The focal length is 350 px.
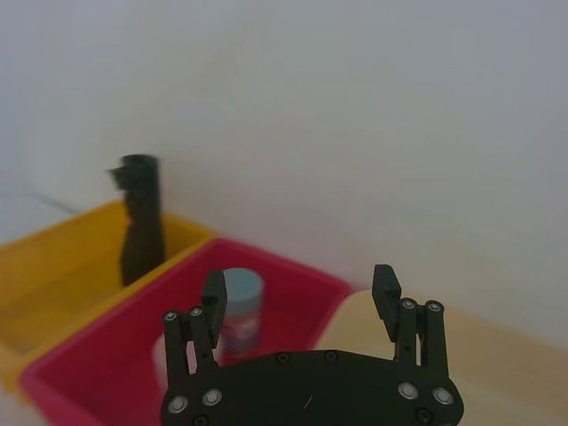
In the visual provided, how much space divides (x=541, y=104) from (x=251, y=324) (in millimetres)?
288

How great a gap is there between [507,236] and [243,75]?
276 millimetres

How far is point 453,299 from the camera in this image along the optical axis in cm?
33.1

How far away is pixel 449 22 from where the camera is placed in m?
0.241

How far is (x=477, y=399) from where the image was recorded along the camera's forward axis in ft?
1.043

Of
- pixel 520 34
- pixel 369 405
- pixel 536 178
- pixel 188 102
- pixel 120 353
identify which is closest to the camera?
pixel 369 405

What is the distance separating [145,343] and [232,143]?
22.2 cm

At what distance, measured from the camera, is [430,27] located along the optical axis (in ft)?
0.812

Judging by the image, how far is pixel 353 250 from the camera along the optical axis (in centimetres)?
36.0

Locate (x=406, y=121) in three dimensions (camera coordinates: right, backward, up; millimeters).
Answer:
(102, -285, 75)

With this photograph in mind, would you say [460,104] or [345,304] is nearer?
[460,104]

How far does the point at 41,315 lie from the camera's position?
378 millimetres

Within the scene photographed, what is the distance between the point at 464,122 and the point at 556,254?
0.129 metres

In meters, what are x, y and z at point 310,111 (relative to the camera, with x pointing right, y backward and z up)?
(0.027, -0.323, 0.094)

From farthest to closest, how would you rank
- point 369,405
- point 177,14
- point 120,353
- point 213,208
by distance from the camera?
point 213,208 > point 177,14 > point 120,353 > point 369,405

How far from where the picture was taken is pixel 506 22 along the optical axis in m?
0.228

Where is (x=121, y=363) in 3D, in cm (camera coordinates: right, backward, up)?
(-14.7, -31.9, -13.8)

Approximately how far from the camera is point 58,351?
259 mm

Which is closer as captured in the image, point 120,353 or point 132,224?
point 120,353

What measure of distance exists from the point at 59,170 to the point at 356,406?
2.030 ft

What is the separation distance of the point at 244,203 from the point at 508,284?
0.891 feet

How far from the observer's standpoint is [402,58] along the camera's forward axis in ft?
0.865

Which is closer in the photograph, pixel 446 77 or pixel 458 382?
pixel 446 77
